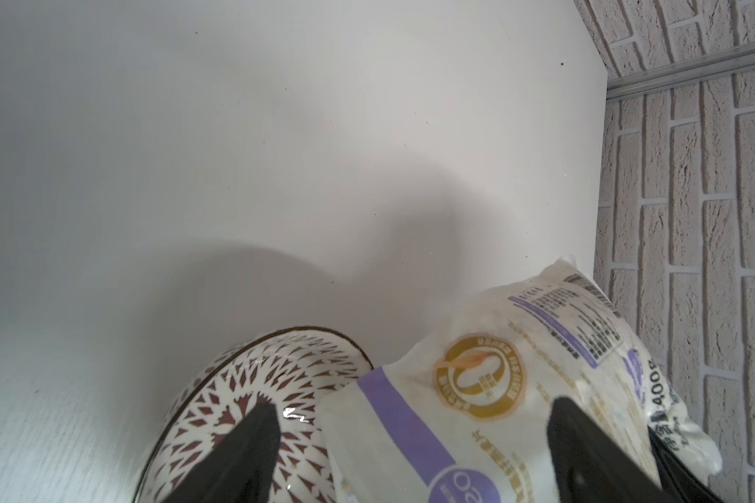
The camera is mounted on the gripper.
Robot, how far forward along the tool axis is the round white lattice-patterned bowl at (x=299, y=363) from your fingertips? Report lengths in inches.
2.7 in in the pointing direction.
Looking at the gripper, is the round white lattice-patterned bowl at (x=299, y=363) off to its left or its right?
Going by the photo, left.
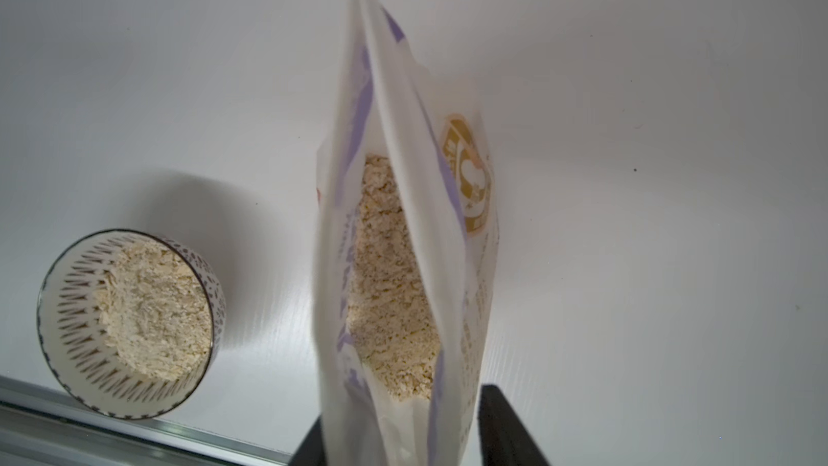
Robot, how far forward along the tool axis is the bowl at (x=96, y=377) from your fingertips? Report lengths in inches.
3.9 in in the pointing direction.
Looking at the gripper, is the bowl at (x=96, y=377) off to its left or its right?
Going by the photo, left.
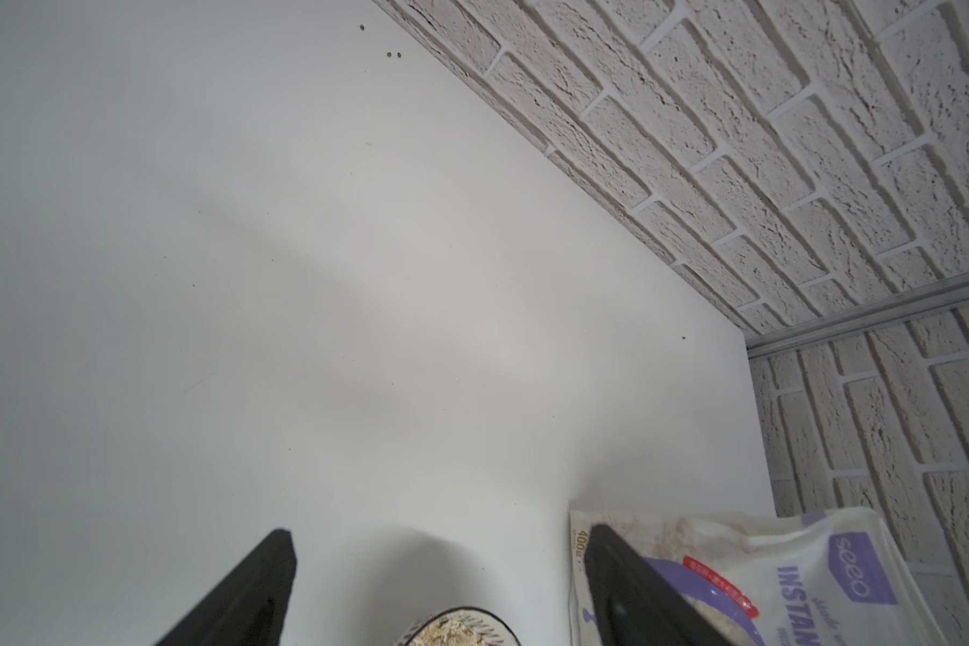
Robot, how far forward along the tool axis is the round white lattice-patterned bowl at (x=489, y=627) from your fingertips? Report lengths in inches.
2.4 in in the pointing direction.
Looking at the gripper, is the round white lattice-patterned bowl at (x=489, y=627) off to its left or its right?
Going by the photo, right.
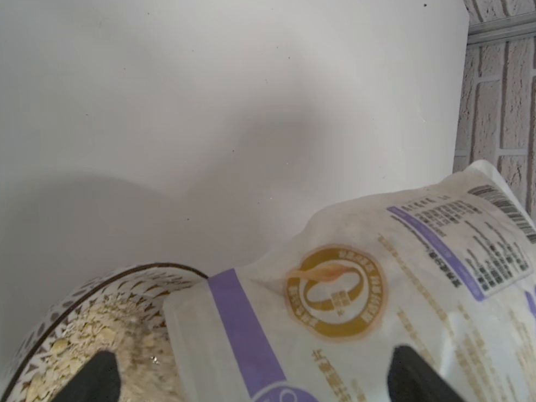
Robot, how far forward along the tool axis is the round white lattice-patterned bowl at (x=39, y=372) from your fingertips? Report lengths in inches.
0.7 in in the pointing direction.
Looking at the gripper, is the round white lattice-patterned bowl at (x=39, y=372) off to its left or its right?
Going by the photo, left.
